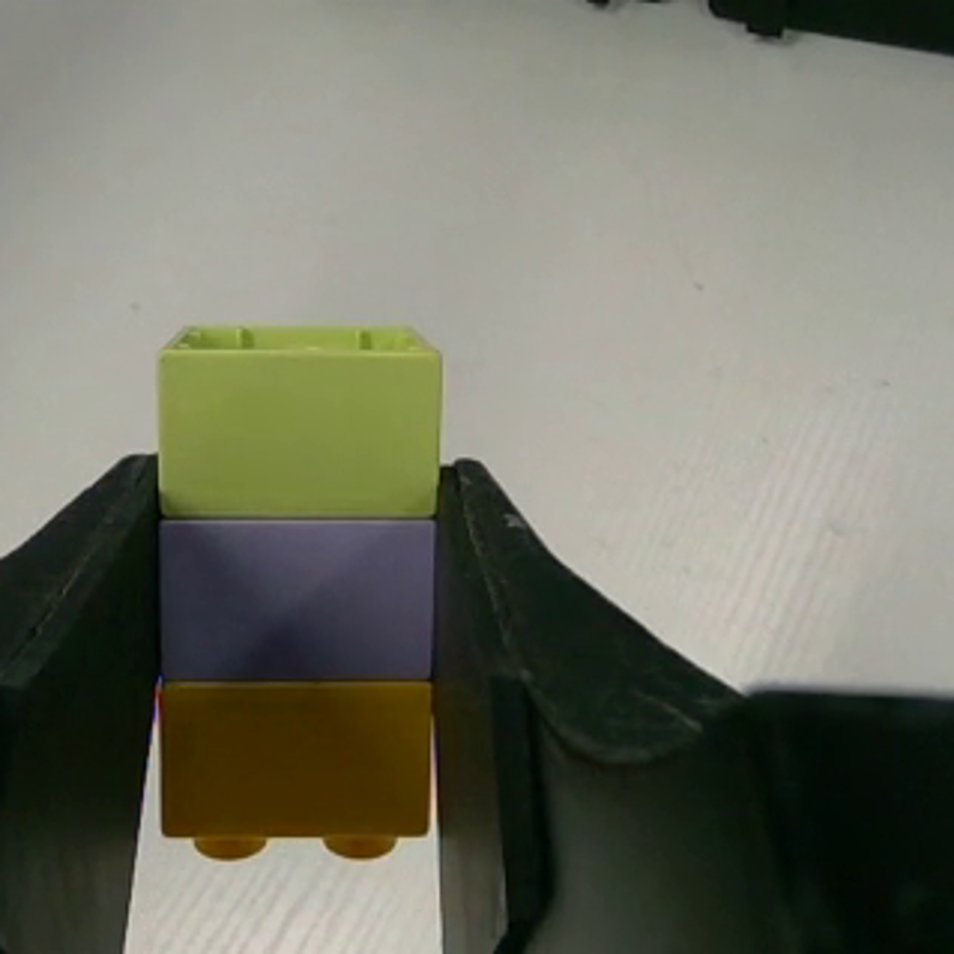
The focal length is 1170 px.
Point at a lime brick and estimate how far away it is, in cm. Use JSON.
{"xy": [279, 420], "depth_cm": 12.6}
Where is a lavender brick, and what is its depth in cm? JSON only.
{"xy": [321, 599], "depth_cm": 12.8}
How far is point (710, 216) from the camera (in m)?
0.42
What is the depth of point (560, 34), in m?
0.48
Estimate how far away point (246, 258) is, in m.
0.46
